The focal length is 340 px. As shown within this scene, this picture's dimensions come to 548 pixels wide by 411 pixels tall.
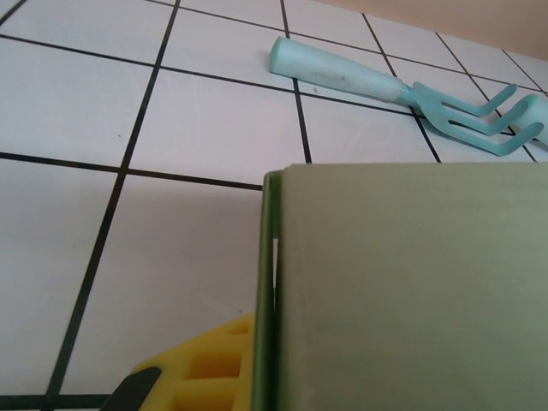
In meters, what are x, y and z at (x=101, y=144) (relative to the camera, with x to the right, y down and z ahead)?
(-0.088, -0.032, 0.173)

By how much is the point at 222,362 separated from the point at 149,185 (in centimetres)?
11.4

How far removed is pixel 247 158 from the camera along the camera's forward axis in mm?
193

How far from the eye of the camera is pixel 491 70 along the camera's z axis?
38.0 cm

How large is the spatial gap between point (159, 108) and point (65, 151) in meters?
0.06

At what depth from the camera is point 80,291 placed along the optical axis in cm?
12.6

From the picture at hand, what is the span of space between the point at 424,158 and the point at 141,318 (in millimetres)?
205

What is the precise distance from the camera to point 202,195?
6.62 inches

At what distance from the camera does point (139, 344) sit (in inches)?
4.70

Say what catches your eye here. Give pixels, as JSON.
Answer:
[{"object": "green panel", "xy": [411, 291]}]

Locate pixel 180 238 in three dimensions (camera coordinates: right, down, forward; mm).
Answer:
(-41, 14, 150)

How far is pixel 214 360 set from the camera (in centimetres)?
7.1

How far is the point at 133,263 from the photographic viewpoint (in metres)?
0.14

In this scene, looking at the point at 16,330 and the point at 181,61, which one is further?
the point at 181,61

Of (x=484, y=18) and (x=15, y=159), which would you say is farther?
(x=484, y=18)

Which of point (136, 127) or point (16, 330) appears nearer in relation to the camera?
point (16, 330)

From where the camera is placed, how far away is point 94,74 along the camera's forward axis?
0.679ft

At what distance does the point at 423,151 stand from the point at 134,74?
0.20 metres
